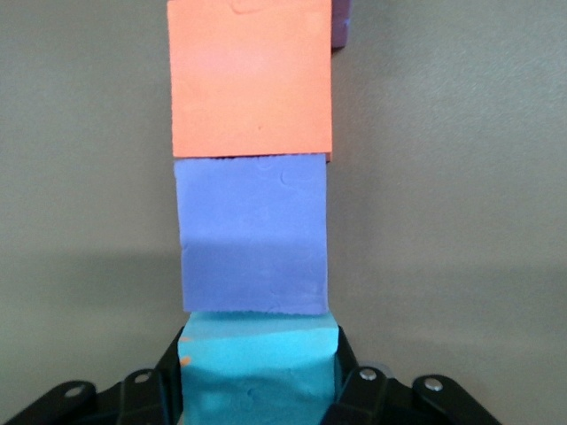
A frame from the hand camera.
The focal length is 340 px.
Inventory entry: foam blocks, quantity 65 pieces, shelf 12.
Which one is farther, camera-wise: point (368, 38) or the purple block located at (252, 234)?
Point (368, 38).
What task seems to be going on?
Stacking or lining up colored blocks
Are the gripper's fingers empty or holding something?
They appear to be holding the light blue block at the bottom.
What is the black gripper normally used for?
It is used for grasping and holding objects.
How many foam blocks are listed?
65 pieces
